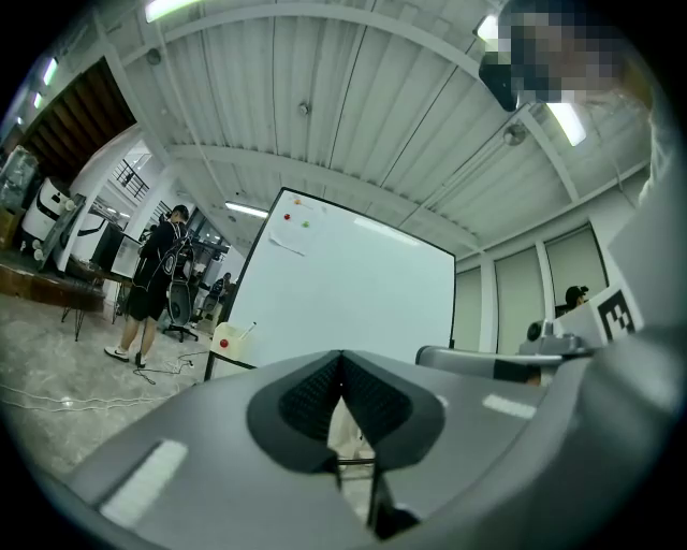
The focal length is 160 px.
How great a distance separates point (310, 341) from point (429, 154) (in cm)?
187.0

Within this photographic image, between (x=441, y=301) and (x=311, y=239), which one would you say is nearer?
(x=311, y=239)

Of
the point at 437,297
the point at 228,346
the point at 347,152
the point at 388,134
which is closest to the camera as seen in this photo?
the point at 228,346

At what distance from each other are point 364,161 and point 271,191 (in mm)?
1611

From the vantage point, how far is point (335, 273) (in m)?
0.720

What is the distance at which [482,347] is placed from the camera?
1.764 meters

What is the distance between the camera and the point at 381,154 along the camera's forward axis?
1433mm

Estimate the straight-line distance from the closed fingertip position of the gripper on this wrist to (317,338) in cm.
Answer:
57.7

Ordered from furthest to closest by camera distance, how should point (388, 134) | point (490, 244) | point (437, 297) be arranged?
point (490, 244) > point (388, 134) > point (437, 297)

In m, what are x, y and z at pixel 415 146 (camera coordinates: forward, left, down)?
(1.244, -0.693, -1.229)

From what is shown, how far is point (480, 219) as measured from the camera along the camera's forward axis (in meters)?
1.787

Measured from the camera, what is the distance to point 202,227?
3755 millimetres

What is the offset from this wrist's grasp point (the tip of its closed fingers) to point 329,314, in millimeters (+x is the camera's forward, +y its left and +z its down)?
(560, 71, 116)

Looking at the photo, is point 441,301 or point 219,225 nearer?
point 441,301

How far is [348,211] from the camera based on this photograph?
0.818 metres

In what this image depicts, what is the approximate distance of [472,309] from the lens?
223.3 centimetres

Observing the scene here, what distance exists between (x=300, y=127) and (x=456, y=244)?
2.761 metres

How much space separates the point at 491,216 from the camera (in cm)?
165.7

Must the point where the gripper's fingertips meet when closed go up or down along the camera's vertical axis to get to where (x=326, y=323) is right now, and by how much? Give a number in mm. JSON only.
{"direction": "down", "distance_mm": 154}

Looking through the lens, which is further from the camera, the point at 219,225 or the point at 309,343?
the point at 219,225

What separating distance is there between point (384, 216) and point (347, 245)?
5.976ft

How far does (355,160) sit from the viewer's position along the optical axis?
5.215 feet

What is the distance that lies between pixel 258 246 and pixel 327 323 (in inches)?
17.84

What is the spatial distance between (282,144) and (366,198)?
3.913 ft

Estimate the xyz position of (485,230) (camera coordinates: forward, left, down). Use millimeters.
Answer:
(1917, -2112, -654)

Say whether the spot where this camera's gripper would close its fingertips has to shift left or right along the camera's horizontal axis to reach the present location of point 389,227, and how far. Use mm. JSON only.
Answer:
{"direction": "right", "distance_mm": 243}

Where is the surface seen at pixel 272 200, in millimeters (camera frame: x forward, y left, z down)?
(2540, 1246, -1287)
